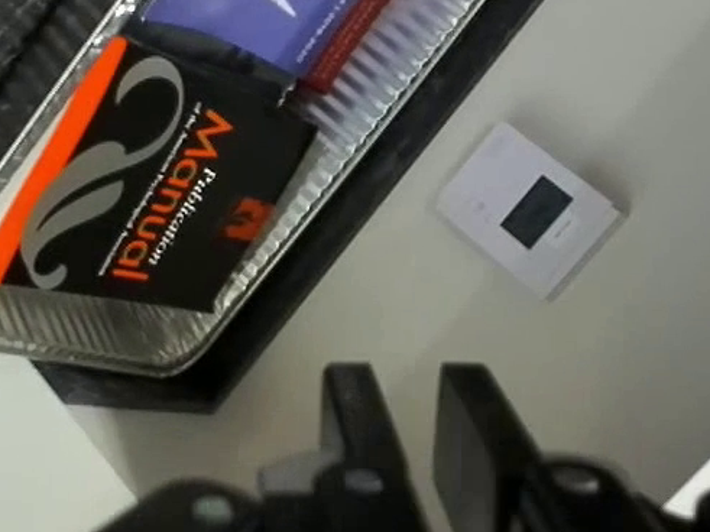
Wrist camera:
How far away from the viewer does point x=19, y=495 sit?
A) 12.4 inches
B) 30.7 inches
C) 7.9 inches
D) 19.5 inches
B
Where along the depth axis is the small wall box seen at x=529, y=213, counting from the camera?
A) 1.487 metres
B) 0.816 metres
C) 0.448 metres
B
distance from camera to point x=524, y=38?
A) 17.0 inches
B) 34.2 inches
B
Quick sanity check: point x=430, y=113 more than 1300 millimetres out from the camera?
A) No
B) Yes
A
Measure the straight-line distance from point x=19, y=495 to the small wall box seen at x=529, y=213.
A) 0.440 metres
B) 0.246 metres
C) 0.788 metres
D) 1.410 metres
A
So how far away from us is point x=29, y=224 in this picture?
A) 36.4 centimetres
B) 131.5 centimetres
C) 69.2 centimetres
C
